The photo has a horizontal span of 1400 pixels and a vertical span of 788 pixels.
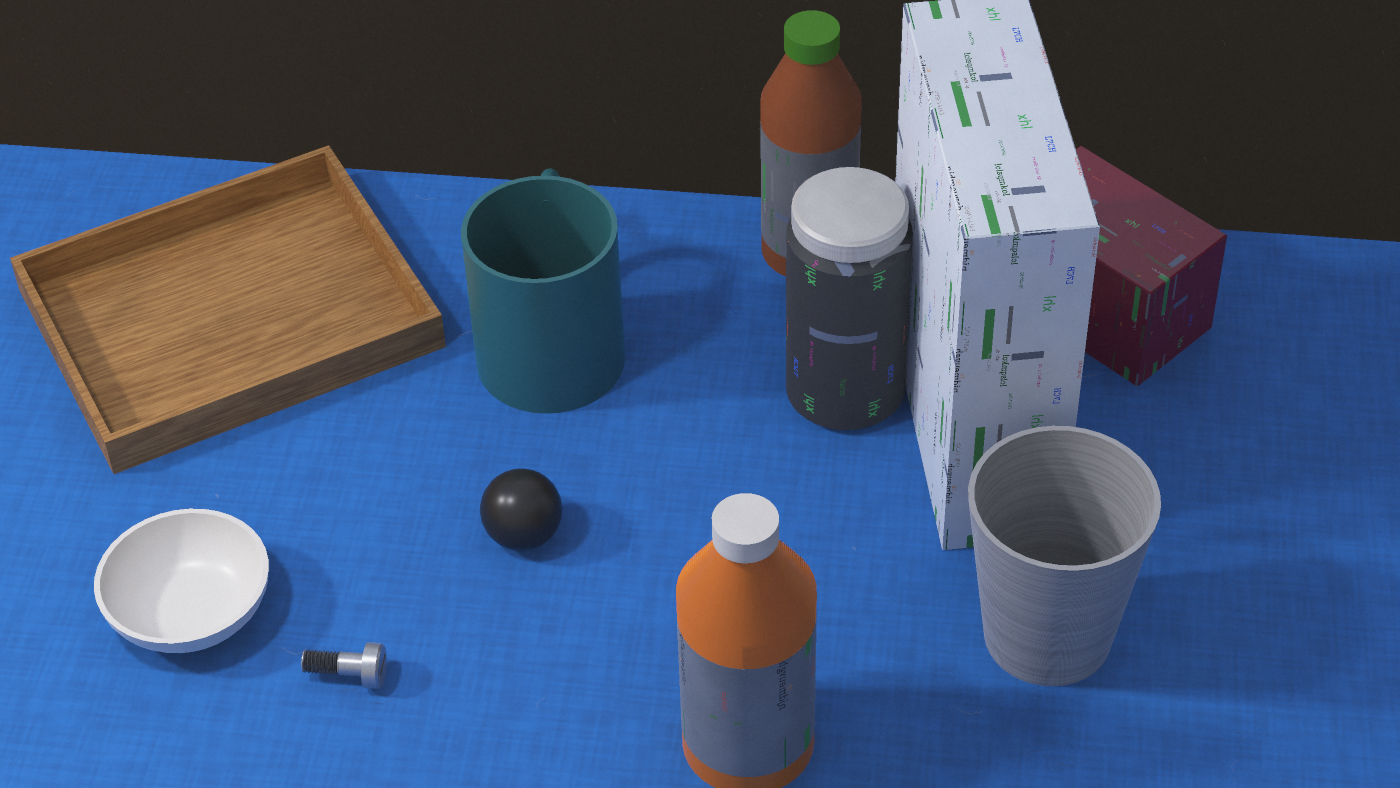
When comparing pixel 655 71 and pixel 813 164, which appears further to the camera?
pixel 655 71

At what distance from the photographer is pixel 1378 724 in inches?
51.18

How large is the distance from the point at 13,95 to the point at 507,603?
0.897 meters

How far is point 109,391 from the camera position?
146.8 cm

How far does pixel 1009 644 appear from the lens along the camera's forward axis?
4.277ft

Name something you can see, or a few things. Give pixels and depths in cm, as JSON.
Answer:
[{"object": "mug", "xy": [545, 319], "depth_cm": 140.1}, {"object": "jar", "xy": [847, 298], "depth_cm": 136.0}]

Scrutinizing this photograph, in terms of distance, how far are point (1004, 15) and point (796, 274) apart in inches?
6.65

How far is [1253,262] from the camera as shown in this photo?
4.999 feet

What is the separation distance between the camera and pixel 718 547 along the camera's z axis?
1.181m

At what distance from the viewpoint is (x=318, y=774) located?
1.293 metres

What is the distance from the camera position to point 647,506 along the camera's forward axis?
4.615 feet

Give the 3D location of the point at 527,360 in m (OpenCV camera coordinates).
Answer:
(-0.093, -0.018, 1.425)

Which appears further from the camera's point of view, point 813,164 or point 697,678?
point 813,164

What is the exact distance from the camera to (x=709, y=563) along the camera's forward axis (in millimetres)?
1195

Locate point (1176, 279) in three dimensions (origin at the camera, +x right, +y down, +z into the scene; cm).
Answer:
(25.5, -6.1, 141.9)

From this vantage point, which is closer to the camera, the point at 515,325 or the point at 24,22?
the point at 515,325

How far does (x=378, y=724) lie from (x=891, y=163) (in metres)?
0.829

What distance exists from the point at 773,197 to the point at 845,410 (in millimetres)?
140
